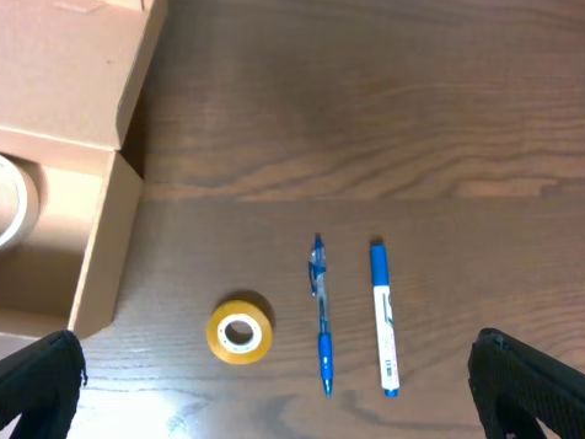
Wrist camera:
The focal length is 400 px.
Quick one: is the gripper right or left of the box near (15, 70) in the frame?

right

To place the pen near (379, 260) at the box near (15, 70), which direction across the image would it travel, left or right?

left

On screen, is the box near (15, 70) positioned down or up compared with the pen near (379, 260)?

up

